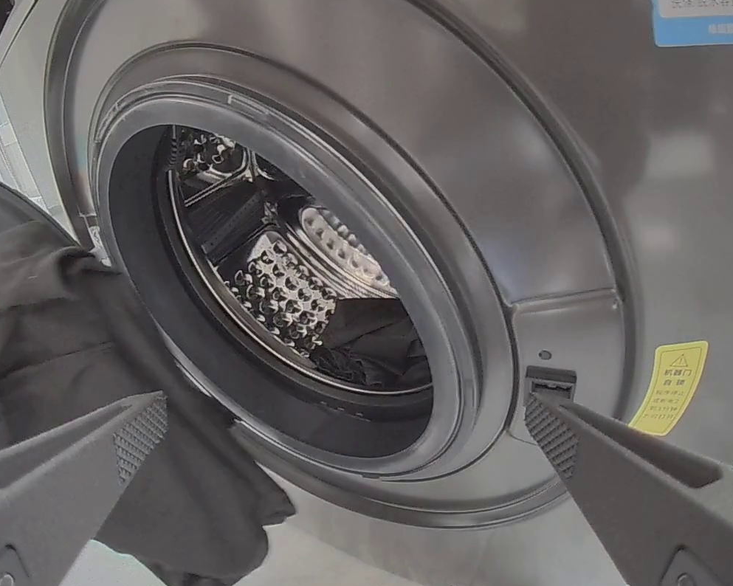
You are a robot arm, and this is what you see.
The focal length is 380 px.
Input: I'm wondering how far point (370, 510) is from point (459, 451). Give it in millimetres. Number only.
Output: 174
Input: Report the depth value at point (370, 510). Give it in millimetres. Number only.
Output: 349
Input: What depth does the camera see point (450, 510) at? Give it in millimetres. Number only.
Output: 286
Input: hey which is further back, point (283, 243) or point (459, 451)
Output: point (283, 243)
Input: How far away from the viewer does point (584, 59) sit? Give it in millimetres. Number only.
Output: 78
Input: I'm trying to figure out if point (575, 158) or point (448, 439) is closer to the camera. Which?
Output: point (575, 158)
